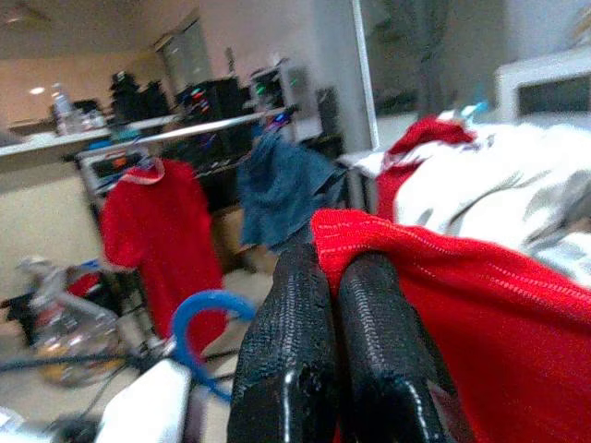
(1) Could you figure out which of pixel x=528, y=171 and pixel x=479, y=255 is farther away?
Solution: pixel x=528, y=171
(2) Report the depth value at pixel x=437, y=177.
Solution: about 24.0 inches
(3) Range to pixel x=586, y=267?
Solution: about 13.3 inches
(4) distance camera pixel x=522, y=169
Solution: about 19.7 inches
